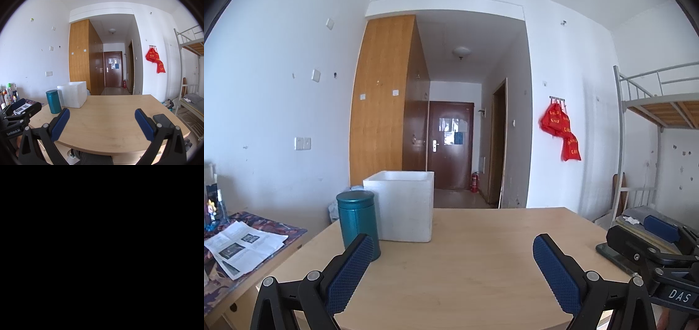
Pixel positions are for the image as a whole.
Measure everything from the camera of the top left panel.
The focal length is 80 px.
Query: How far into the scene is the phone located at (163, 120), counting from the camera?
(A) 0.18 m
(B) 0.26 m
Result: B
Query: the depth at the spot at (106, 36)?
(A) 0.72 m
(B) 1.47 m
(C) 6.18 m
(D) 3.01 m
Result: D
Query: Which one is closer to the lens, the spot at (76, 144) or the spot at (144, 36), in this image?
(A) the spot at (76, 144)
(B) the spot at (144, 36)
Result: A
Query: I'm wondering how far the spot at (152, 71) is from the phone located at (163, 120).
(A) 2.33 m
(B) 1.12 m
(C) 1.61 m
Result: C
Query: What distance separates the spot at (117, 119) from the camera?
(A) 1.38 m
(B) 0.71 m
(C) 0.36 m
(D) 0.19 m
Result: C
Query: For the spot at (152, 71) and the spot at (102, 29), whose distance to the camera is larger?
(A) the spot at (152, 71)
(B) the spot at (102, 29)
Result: B
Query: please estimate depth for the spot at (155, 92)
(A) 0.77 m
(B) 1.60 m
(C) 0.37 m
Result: B
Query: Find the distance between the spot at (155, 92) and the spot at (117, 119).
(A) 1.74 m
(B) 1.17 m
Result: A
